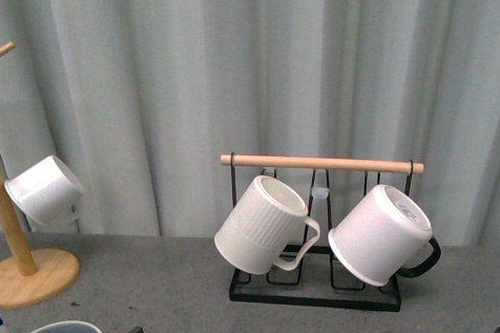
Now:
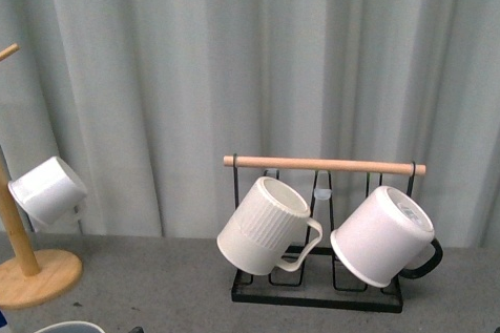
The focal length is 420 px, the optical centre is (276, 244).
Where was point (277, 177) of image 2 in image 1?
[275, 175]
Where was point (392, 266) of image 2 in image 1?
[390, 265]
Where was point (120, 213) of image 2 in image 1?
[117, 213]
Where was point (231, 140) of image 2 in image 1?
[229, 139]
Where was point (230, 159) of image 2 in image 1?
[227, 157]
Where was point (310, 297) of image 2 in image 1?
[308, 296]
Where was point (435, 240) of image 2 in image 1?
[433, 238]
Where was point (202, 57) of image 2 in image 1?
[199, 55]
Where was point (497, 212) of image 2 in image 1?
[495, 211]
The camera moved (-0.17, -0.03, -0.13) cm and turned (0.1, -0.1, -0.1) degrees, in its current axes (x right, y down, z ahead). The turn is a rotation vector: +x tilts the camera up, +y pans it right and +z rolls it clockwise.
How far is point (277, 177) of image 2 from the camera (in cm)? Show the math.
Match in image 1: (275, 175)
Lens distortion: small
Corrected for the turn = (275, 175) rotated by (-0.1, 0.1, 0.1) degrees = (276, 176)
Parallax in x = 276 - 277 = -1 px, too small to triangulate
Depth by eye ≈ 55.4 cm
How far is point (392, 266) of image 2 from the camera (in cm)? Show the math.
Match in image 1: (390, 265)
Lens distortion: small
Corrected for the turn = (390, 265) rotated by (-0.1, 0.1, 0.1) degrees = (391, 266)
Parallax in x = 391 - 392 = -1 px, too small to triangulate
Depth by eye ≈ 48.0 cm
